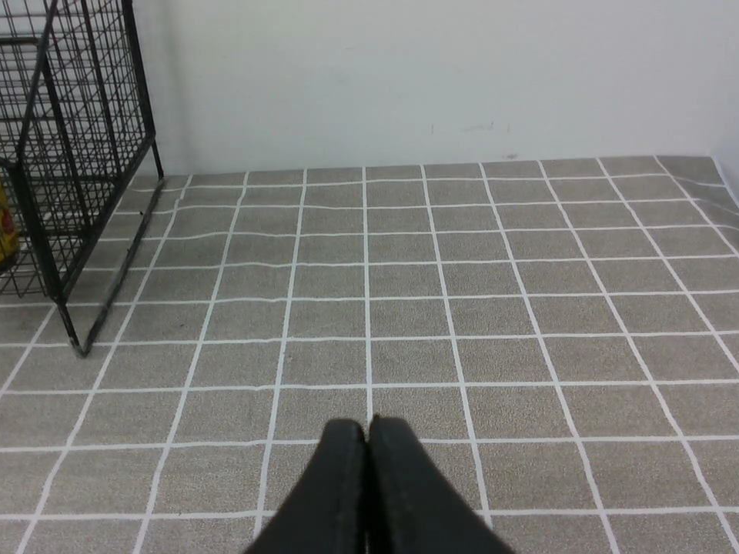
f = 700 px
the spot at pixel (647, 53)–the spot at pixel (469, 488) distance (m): 0.39
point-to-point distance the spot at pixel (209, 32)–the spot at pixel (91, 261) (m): 0.19
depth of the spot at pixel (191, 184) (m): 0.57
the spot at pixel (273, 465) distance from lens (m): 0.32
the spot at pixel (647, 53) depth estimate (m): 0.54
